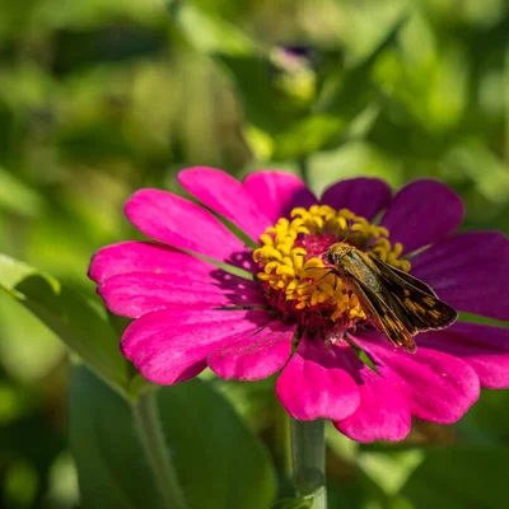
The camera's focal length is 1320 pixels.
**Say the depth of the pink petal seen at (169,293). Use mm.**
approximately 192 mm

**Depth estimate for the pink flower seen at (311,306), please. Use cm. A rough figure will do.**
approximately 20 cm

